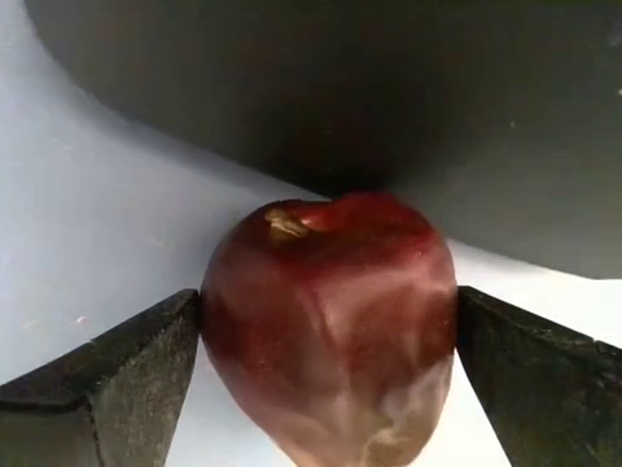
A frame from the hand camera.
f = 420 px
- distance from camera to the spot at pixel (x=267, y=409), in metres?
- 0.096 m
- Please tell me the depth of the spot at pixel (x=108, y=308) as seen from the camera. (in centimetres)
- 12.5 cm
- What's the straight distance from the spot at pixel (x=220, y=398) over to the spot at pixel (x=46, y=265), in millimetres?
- 70 mm
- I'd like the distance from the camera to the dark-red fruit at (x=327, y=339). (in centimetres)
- 8.6 cm
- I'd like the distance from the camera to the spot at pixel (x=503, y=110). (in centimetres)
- 7.7 cm
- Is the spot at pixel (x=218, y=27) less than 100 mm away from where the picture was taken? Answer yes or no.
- yes
